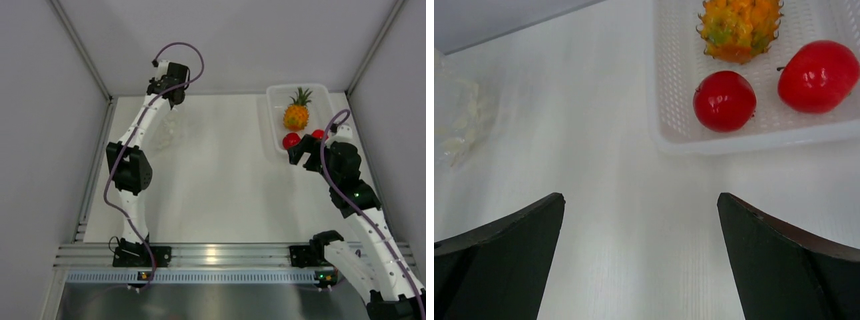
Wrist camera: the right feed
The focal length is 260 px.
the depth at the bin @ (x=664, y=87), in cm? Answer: Depth: 34.1 centimetres.
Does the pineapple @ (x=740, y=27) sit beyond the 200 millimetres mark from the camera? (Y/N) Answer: Y.
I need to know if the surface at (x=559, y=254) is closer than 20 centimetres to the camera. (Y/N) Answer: N.
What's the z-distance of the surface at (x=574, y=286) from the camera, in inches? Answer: 15.7 inches from the camera.
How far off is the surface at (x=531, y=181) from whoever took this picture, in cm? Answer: Looks like 48.7 centimetres.
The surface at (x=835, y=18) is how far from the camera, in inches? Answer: The depth is 13.6 inches.
